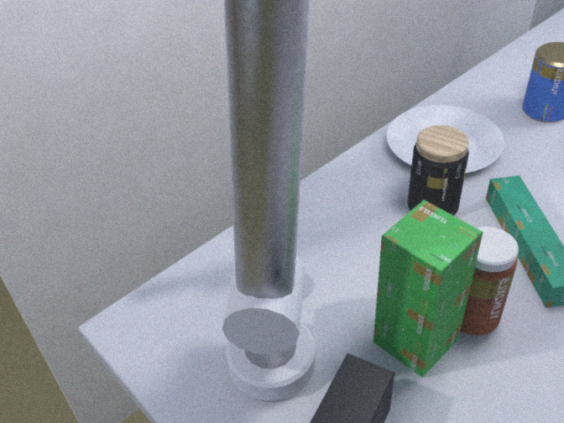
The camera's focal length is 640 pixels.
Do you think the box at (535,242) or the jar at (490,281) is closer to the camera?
The jar.
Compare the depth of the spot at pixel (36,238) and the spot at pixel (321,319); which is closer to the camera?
The spot at pixel (321,319).
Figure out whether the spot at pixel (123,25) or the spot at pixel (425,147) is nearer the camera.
The spot at pixel (425,147).
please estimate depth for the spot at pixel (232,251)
Roughly 897 millimetres.
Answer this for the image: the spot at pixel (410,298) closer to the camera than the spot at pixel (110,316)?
Yes.
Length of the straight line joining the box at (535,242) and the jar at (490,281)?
Roughly 162 millimetres.
